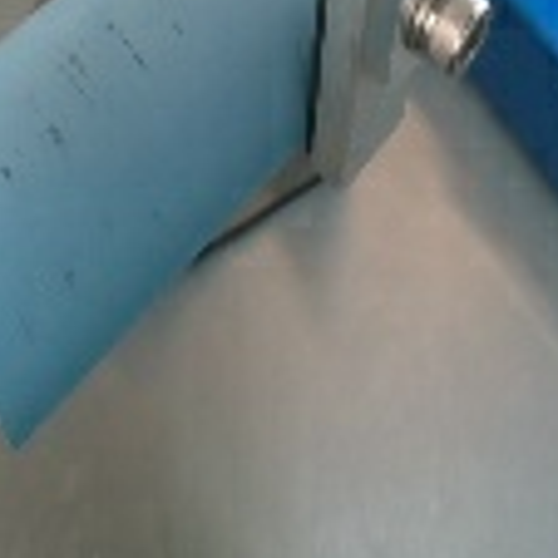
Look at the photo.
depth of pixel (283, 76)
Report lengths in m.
0.125 m
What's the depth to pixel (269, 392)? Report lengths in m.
0.311 m
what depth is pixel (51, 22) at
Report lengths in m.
0.115 m
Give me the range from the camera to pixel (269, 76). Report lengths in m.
0.123 m
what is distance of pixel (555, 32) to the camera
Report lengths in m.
0.339 m
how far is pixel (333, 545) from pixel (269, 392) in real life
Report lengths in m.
0.051 m
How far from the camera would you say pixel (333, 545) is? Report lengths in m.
0.286 m
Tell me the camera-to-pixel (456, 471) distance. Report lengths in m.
0.301 m
